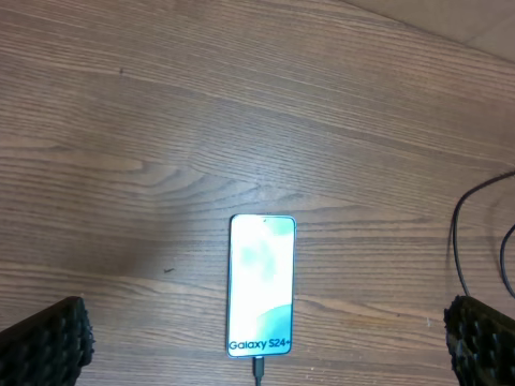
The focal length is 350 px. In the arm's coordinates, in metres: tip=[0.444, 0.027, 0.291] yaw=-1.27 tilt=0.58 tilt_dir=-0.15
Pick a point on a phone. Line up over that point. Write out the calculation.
Phone: pixel (262, 234)
Spot straight below the gripper: (180, 240)
Gap right in the picture ≈ 0.089 m
Gap up in the picture ≈ 0.007 m
Picture right, in the arm's axes = (cos(yaw), sin(yaw)) = (cos(-1.27), sin(-1.27)) = (0.296, -0.955)
Picture up, in the arm's axes = (-sin(yaw), cos(yaw)) = (0.955, 0.296)
Move = gap right × picture right + gap up × picture up = 0.089 × (0.296, -0.955) + 0.007 × (0.955, 0.296) = (0.033, -0.083) m
Target = tip + move = (0.444, 0.027) + (0.033, -0.083) = (0.477, -0.056) m
Distance to move = √(0.033² + (-0.083)²) = 0.089 m
Lined up to begin with (within 0.02 m)? 0.089 ≥ 0.02, so no
